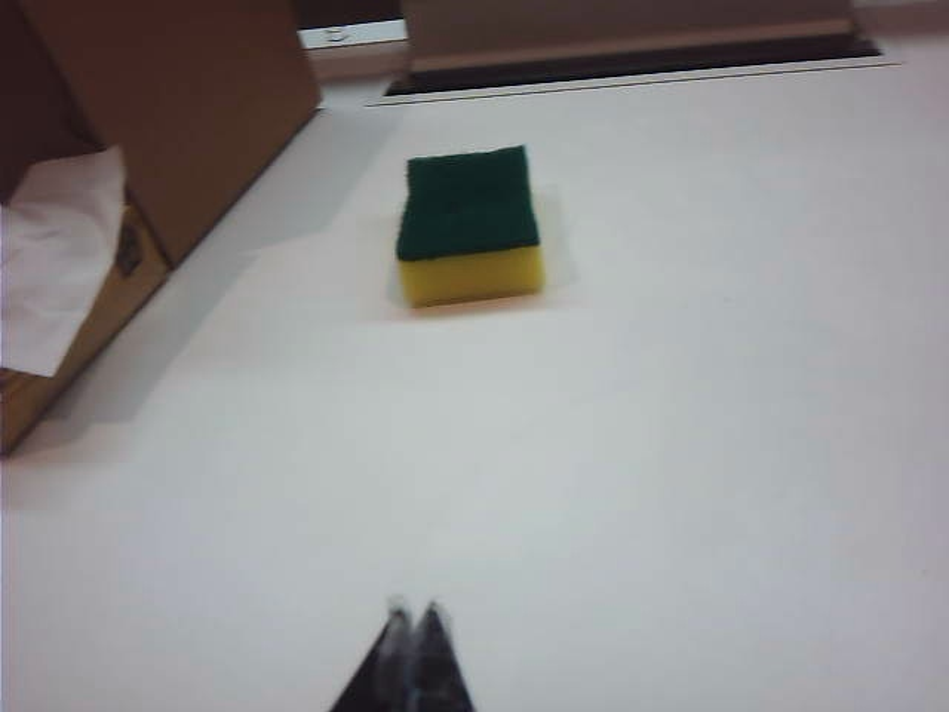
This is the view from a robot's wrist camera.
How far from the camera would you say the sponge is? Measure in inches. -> I'd say 12.5 inches.
